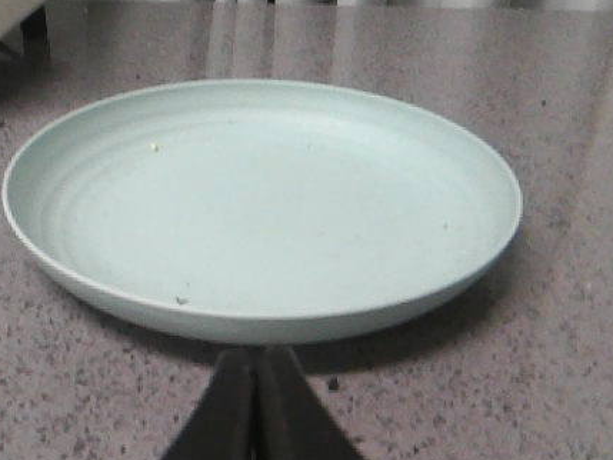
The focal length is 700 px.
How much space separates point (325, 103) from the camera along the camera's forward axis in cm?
36.2

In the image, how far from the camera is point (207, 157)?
33.3 centimetres

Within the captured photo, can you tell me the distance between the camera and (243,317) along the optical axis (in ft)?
0.638

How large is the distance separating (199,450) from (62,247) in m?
0.192

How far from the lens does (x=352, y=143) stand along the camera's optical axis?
34.9 centimetres

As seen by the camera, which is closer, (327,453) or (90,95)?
(327,453)

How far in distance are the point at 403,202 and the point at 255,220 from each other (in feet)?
0.220

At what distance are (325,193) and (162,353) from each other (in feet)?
0.386

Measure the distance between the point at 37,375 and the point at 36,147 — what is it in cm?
11.5

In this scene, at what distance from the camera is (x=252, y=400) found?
9.4cm

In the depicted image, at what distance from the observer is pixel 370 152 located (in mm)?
343

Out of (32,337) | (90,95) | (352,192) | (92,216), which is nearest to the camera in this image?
(32,337)

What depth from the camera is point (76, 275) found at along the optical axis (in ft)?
0.680

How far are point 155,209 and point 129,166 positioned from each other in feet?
0.140

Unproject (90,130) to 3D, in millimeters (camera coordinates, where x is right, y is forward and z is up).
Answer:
(-100, 318, 46)

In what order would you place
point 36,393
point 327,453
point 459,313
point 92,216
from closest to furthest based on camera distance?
1. point 327,453
2. point 36,393
3. point 459,313
4. point 92,216

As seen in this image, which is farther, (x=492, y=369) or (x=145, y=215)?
(x=145, y=215)

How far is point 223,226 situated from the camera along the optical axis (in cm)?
28.2

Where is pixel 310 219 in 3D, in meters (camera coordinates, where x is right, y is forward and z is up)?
(0.002, 0.290, 0.004)

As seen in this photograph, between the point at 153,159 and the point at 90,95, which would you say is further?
the point at 90,95

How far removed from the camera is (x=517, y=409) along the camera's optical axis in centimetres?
21.1

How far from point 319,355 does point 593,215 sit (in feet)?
0.522

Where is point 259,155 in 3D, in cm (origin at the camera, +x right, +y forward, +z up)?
(-2.3, 33.9, 3.7)
